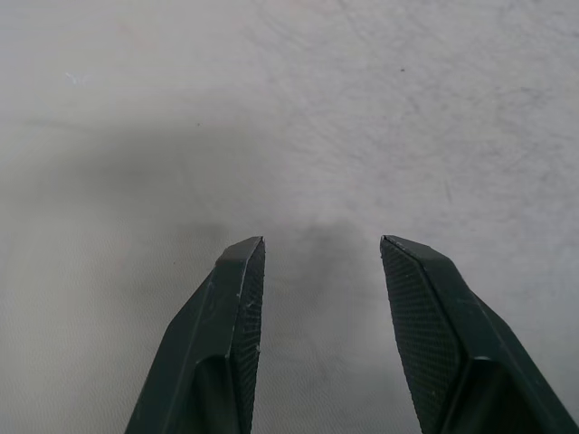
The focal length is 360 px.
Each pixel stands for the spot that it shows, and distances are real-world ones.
Report the point-to-point distance between point (299, 91) and point (535, 138). A rough figure will do.
Answer: approx. 9 centimetres
Taking depth into account, what's the distance between point (232, 88) and point (253, 152)? A rough figure will do.
Answer: approx. 3 centimetres
Quick one: depth of point (253, 152)? A rough figure will do.
Answer: approx. 13 centimetres
what depth is point (192, 208) at
A rough figure will do.
Answer: approx. 13 centimetres
What is the Euclidean distance between point (192, 208) and point (241, 92)? A rough figure will do.
Answer: approx. 5 centimetres
Is point (535, 138) in excess of 32 centimetres from the lens?
Answer: no
